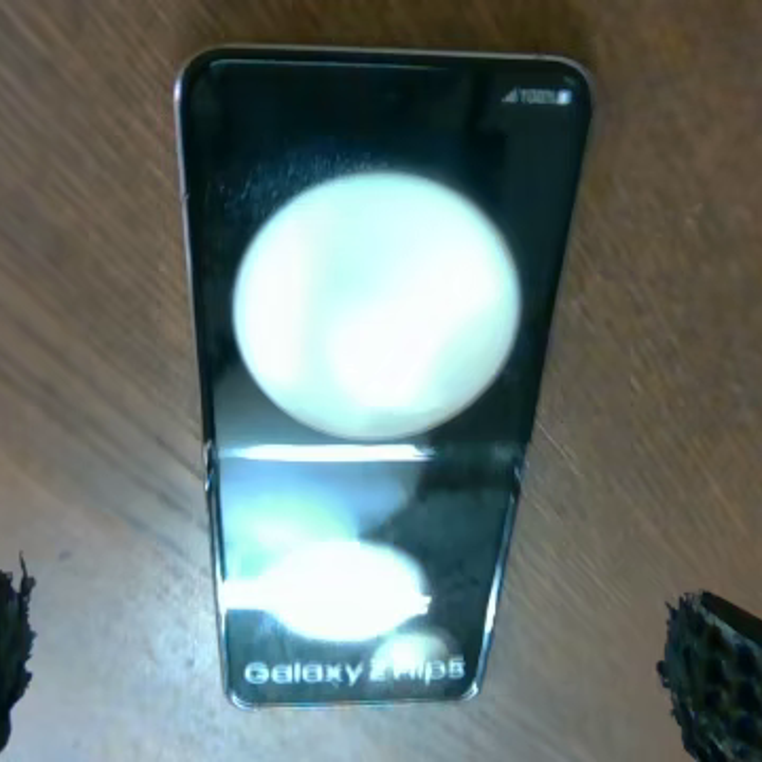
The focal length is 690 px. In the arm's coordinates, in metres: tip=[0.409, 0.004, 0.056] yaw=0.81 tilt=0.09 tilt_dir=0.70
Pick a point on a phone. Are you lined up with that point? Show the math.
Phone: pixel (382, 161)
Going straight down, the gripper lands at: (334, 419)
Error right in the image ≈ 0.009 m
Error up in the image ≈ 0.053 m
Image right, in the arm's axes = (cos(yaw), sin(yaw)) = (cos(0.81), sin(0.81)) = (0.689, 0.724)
Image up, in the arm's axes = (-sin(yaw), cos(yaw)) = (-0.724, 0.689)
Move = error right × image right + error up × image up = 0.009 × (0.689, 0.724) + 0.053 × (-0.724, 0.689) = (-0.032, 0.043) m
New position = tip + move = (0.409, 0.004) + (-0.032, 0.043) = (0.377, 0.047) m
Length of the move = √((-0.032)² + 0.043²) = 0.054 m
Lined up (within 0.02 m)? 0.054 ≥ 0.02, so no
